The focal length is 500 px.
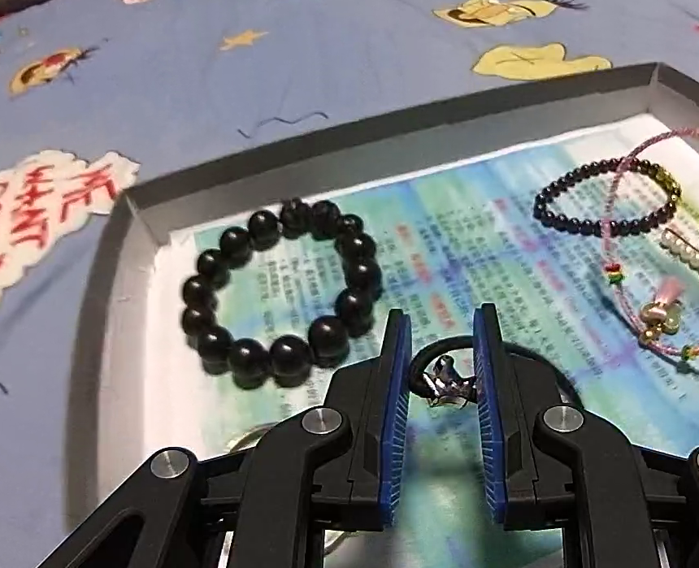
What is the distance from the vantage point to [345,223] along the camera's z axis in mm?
206

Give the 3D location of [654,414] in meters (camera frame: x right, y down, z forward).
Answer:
(0.095, 0.046, 0.137)

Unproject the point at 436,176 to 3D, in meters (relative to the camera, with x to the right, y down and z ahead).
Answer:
(0.042, -0.051, 0.234)

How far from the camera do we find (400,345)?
0.351 ft

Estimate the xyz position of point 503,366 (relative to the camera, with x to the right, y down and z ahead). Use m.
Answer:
(0.029, 0.017, 0.093)

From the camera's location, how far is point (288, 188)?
22.9 cm

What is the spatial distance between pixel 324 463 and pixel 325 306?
0.381 ft

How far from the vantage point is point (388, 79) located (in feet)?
1.050

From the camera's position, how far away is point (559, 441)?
7.2 centimetres

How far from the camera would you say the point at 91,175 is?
0.283 metres

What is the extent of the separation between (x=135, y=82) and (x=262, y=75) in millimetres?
126

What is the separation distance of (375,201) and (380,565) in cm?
15.7

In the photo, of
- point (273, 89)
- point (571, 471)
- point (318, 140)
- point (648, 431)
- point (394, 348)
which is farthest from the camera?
point (273, 89)

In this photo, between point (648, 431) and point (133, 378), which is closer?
point (648, 431)

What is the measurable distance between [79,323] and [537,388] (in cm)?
15.1

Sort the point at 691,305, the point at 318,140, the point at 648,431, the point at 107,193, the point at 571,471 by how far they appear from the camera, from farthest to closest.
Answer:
the point at 107,193 → the point at 318,140 → the point at 691,305 → the point at 648,431 → the point at 571,471

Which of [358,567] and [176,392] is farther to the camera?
[176,392]

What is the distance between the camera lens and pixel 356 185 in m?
0.235

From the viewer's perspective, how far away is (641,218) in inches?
7.44

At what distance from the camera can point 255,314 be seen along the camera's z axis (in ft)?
0.640

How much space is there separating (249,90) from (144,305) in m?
0.200

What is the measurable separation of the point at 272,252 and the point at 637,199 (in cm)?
16.9

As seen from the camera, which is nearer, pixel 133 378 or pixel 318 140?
pixel 133 378
